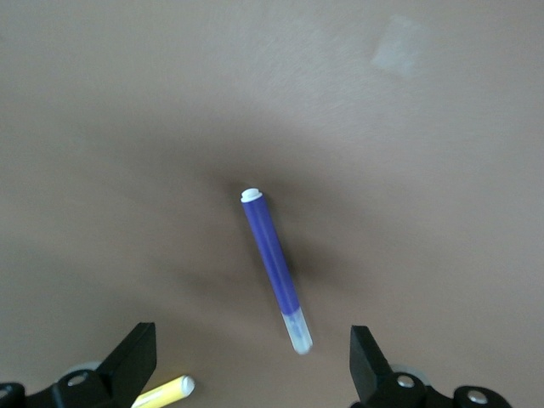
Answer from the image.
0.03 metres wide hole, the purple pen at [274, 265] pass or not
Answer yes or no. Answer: yes
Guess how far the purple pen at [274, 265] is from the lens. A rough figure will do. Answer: Depth: 23 centimetres.
